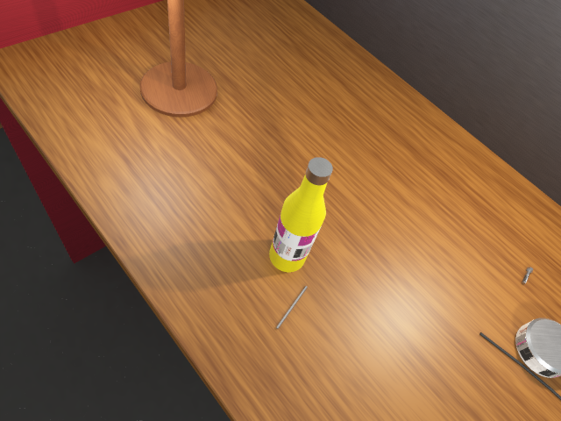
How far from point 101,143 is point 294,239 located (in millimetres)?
408

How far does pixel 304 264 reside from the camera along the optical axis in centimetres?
71.3

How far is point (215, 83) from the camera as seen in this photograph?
89.0cm

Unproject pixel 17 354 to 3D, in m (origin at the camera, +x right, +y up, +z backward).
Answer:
(-0.828, -0.453, -1.379)

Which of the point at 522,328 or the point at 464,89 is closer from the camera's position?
the point at 522,328

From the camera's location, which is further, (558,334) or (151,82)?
(151,82)

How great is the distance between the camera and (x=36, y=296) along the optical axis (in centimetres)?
148.7

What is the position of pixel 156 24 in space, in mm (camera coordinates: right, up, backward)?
(-278, 415, -983)

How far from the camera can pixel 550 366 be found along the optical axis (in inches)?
25.43

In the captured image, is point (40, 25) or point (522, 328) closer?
point (522, 328)

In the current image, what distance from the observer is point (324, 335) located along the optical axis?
2.142 feet

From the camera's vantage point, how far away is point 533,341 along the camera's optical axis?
66.3 centimetres

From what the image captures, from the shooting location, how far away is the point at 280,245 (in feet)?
2.12

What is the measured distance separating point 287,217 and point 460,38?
56.3 cm

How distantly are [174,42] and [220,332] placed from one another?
50.3cm

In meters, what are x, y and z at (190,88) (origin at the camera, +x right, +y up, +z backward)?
(-0.178, 0.243, -0.872)

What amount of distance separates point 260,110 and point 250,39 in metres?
0.23

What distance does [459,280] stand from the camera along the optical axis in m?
0.74

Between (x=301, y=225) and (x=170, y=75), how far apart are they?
485 mm

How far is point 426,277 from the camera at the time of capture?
2.414 ft

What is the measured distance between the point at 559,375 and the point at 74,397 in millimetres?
1290
